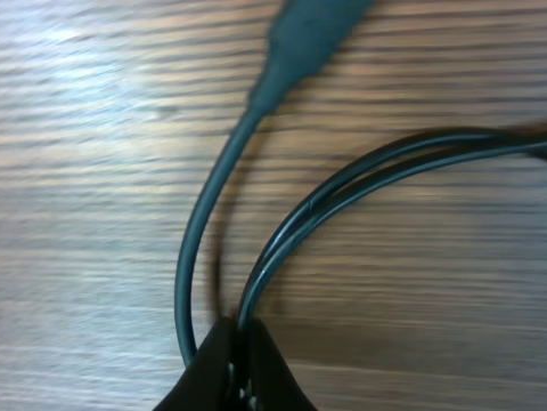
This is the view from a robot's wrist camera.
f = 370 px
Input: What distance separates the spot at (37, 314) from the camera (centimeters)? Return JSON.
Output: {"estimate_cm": 10.3}
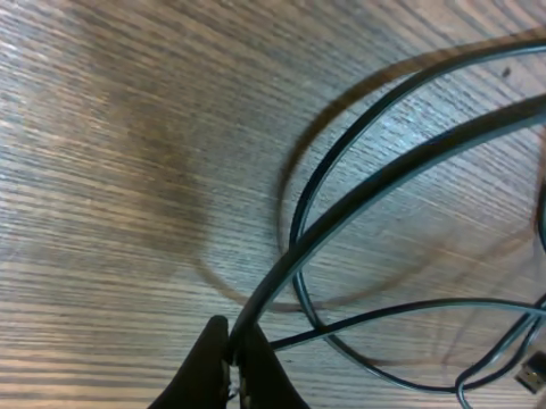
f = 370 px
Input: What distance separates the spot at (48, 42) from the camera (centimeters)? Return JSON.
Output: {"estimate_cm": 6.4}
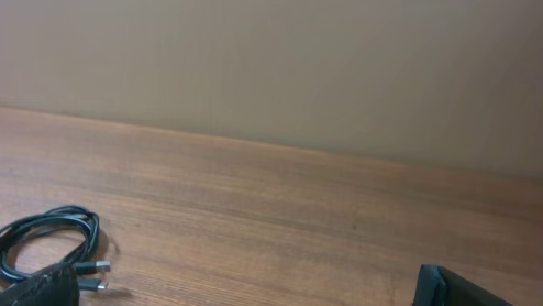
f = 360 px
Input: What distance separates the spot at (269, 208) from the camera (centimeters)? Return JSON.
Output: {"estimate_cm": 45.8}
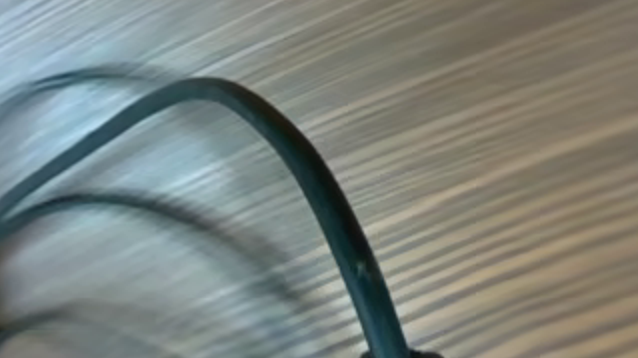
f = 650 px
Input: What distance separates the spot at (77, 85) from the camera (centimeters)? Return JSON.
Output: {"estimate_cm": 19.7}
